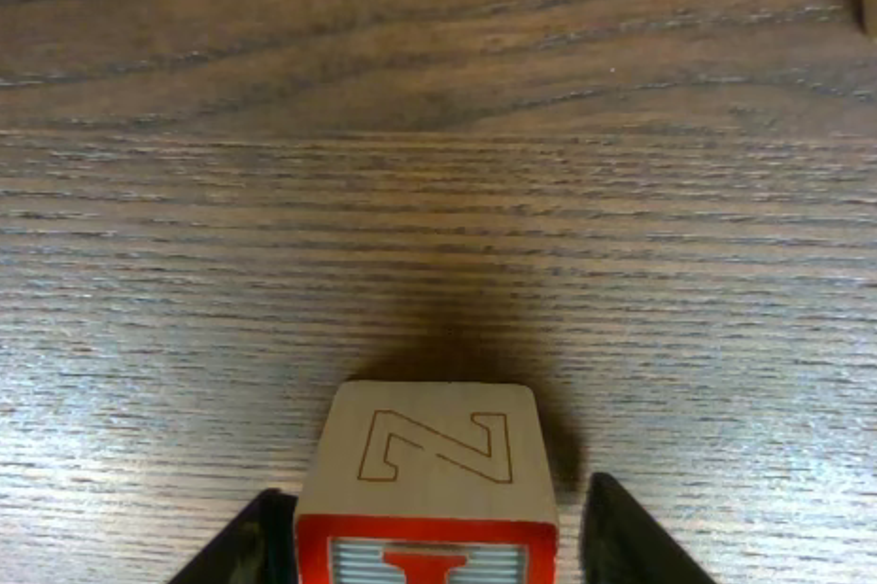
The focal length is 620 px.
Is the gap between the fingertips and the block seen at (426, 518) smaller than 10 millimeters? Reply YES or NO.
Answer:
NO
